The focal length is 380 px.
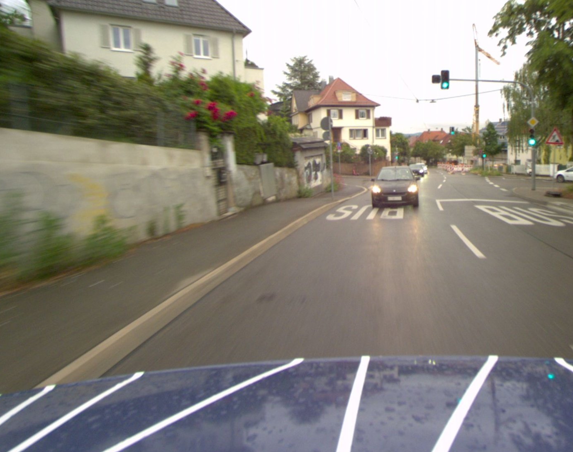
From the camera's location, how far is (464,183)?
2303 cm

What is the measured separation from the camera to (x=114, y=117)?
742 centimetres

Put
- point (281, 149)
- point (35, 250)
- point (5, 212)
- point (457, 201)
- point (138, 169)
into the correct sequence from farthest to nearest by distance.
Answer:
point (281, 149) → point (457, 201) → point (138, 169) → point (35, 250) → point (5, 212)

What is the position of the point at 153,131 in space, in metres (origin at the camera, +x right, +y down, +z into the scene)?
(-2.69, -2.04, 8.55)

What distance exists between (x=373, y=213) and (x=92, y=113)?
839cm

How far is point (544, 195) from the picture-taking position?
48.9 ft

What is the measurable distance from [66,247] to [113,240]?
808 mm

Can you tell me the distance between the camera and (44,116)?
6.10 m

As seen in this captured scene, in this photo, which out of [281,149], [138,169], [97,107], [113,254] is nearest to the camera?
[113,254]

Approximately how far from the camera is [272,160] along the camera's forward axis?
1535cm

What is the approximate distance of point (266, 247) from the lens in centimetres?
759

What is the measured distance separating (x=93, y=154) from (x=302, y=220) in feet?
17.4

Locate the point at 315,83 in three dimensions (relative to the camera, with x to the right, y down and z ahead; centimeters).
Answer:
(530, -2499, 6404)

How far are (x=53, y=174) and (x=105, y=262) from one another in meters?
1.47

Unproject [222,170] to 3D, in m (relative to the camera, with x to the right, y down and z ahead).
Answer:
(-1.76, -1.70, 11.77)

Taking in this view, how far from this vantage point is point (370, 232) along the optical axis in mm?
8972

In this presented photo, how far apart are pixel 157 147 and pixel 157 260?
298 centimetres

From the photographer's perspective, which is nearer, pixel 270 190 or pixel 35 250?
pixel 35 250

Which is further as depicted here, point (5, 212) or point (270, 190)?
point (270, 190)

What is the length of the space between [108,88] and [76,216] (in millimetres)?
2293

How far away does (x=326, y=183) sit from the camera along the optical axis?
22.3 m

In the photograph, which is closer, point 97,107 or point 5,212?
point 5,212

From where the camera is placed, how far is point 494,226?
8.57 m
